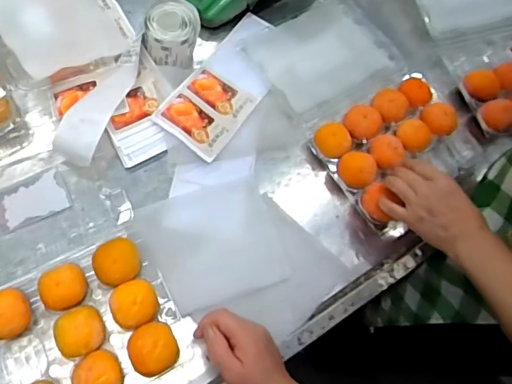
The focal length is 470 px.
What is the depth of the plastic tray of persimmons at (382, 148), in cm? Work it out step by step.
Edge pixels: (344, 192), (450, 104)
Real span ≈ 20.4 cm
Span in pixels = √((450 - 344)² + (192 - 104)²) = 138 px
Distance from the camera = focal length × real span / span in pixels = 470 × 20.4 / 138 = 69.5 cm
